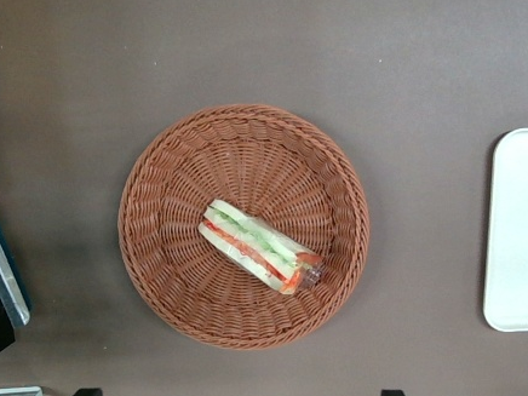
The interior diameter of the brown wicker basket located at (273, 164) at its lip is 27.5 cm.
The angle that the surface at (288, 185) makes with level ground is 2 degrees.
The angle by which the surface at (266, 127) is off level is 61 degrees.
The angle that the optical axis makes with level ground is 82 degrees.
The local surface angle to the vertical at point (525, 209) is 90 degrees.
